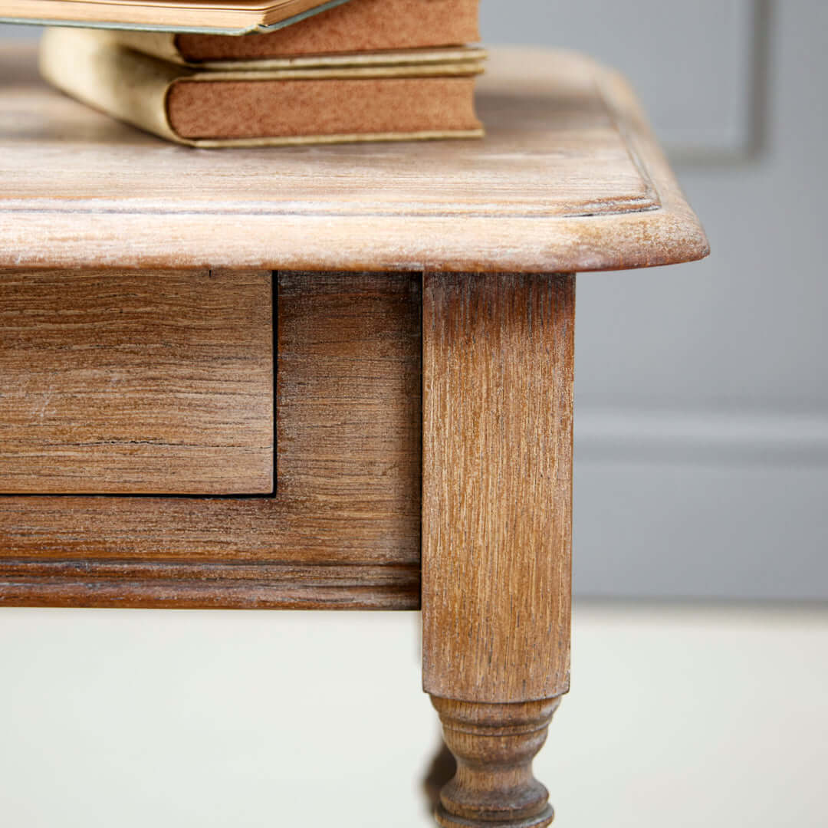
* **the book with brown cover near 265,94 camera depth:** 0.68 meters
